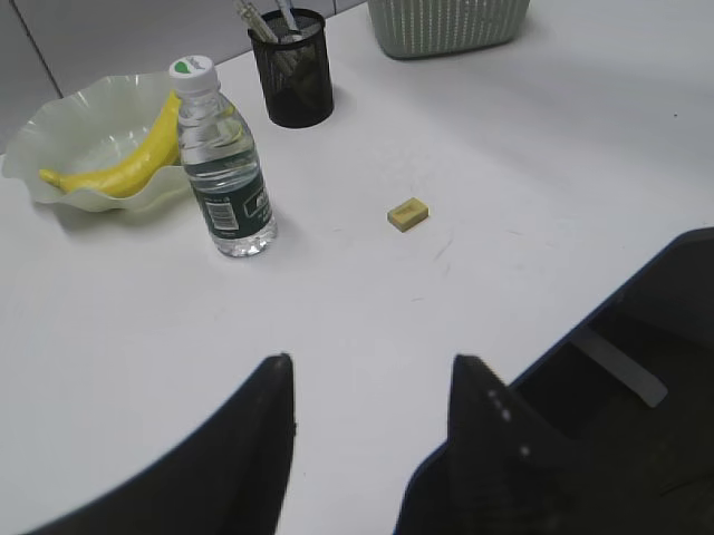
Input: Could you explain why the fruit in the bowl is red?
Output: The fruit in the bowl is not red; it is a yellow banana.
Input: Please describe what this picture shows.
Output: The picture shows a white tabletop holding several everyday items, viewed from above a pair of dark gripper fingers, with a dark container at the lower right.
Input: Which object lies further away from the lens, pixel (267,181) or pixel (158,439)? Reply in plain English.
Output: Pixel (267,181) is more distant.
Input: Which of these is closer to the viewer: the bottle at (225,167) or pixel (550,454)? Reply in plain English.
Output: The nearer one is pixel (550,454).
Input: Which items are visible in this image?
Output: Visible are a banana in a pale bowl, a plastic bottle, a black mesh cup holding slender items, a small yellowish block, part of a grey-green basket, a dark container with a grey strip-like object inside, and dark gripper fingers.
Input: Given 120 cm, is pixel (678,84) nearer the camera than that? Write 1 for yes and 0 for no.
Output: 1
